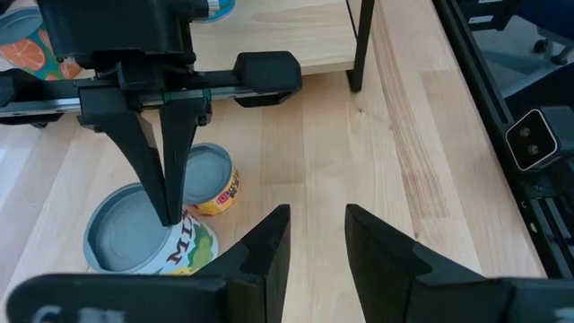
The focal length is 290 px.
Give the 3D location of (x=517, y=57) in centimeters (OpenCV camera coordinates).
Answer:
(107.5, -50.2, 135.0)

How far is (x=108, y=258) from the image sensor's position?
0.187 metres

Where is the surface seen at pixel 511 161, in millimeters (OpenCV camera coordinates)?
(214, -3, 276)

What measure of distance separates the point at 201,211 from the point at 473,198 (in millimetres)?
260

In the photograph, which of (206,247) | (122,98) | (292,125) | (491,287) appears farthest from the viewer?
(292,125)

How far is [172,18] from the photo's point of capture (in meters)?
0.131

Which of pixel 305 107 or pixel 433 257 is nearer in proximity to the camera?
pixel 433 257

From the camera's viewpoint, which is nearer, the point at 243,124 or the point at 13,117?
the point at 13,117

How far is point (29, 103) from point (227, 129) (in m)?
0.199

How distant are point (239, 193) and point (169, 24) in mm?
191

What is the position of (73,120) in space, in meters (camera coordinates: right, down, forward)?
(-0.281, -0.057, 0.372)

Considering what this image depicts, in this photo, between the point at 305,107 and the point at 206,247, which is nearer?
the point at 206,247

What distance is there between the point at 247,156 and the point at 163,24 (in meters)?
0.198

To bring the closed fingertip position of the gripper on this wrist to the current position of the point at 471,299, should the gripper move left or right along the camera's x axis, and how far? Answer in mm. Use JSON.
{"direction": "right", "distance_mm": 16}

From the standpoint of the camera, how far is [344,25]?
34.0 centimetres

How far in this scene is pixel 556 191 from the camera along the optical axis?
0.251m

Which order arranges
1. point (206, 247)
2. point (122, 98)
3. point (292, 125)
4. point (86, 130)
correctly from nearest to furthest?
point (122, 98) → point (206, 247) → point (292, 125) → point (86, 130)

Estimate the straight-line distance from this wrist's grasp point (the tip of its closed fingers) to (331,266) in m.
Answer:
0.163

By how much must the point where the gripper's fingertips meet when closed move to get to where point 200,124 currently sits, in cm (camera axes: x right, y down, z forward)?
(-6.8, -4.5, 8.0)

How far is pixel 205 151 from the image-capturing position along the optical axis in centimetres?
29.2

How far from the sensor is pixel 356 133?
32.1cm

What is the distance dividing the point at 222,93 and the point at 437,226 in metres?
0.219

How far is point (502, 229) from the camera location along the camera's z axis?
25.7cm

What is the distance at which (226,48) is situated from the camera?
34.0 cm

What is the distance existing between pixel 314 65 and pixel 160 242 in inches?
9.12

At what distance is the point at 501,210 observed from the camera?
26.6 centimetres

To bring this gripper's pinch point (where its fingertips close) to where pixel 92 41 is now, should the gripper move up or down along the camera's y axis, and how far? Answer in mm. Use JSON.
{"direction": "up", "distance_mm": 73}
